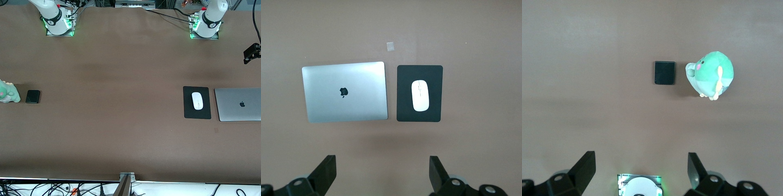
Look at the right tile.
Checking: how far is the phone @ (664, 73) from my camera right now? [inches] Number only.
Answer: 22.9
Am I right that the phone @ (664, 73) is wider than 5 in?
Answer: no
